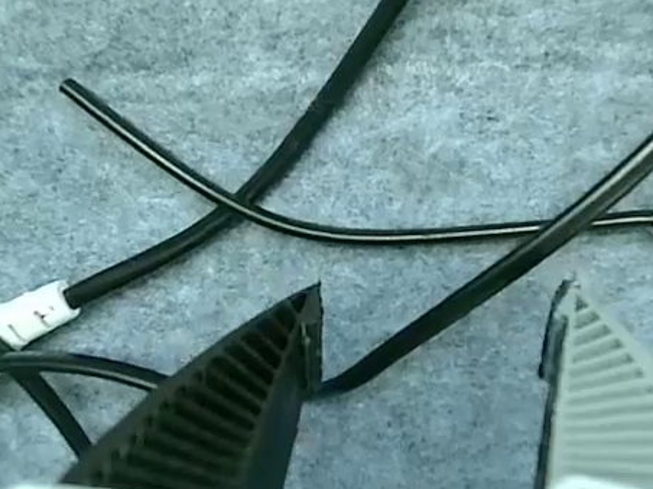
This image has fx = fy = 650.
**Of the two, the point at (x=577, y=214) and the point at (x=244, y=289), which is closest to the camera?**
The nearer one is the point at (x=577, y=214).

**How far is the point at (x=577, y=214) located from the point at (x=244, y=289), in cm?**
Roughly 7.5 cm in a straight line.

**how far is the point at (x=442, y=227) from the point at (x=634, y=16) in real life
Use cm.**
Approximately 5.6 cm.

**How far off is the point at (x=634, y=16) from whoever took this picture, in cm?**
12.2 cm.

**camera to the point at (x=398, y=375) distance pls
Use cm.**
Roughly 15.6 cm.

